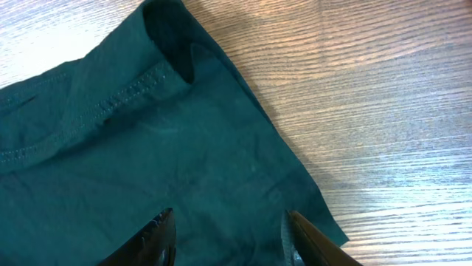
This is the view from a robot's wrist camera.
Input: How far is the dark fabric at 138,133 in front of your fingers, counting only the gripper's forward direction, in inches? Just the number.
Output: 5.0
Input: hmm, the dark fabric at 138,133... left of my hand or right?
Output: left
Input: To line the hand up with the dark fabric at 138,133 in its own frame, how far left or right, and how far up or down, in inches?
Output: 3.5 left, then 0.8 down
